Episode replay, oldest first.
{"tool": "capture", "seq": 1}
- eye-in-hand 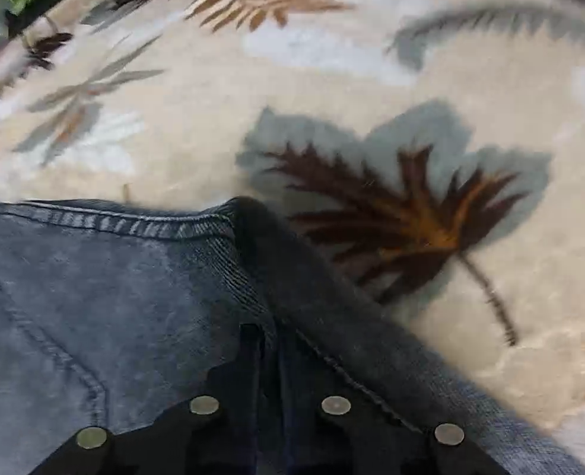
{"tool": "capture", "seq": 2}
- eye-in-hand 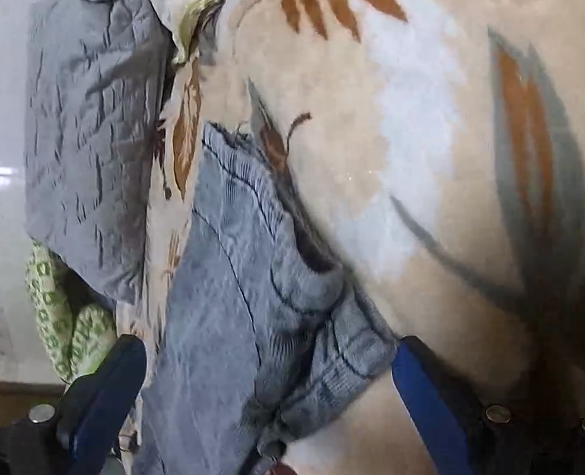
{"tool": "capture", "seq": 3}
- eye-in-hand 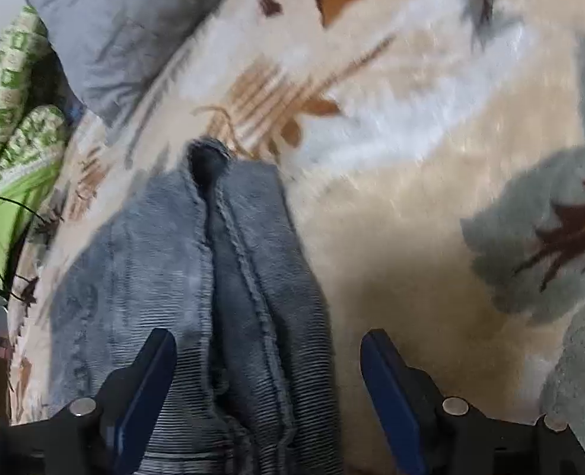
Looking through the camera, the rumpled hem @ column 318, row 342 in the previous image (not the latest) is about 5.0 inches away.
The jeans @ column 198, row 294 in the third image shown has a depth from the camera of 5.4 inches.
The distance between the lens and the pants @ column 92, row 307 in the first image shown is 5.3 inches.
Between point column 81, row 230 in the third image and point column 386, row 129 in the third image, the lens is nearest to point column 386, row 129 in the third image.
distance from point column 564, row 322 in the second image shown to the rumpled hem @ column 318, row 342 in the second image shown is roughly 3.3 inches
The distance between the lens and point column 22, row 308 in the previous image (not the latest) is 42.6 inches.
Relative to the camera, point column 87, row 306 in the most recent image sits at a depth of 7.6 inches.
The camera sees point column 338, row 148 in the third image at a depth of 6.0 inches.
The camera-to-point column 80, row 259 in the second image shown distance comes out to 24.8 inches.
